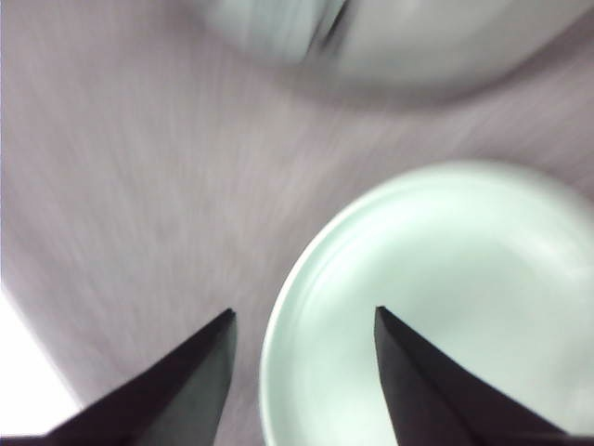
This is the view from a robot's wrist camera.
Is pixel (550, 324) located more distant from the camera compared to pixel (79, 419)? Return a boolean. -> True
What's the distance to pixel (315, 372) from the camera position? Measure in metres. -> Approx. 0.215 m.
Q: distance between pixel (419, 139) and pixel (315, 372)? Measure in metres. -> Approx. 0.138 m.
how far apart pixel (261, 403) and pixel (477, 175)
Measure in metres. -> Approx. 0.157 m.
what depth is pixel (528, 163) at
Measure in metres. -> Approx. 0.242 m.
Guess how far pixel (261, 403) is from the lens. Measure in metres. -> Approx. 0.207 m.
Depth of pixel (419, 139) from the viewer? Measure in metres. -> Approx. 0.235 m.
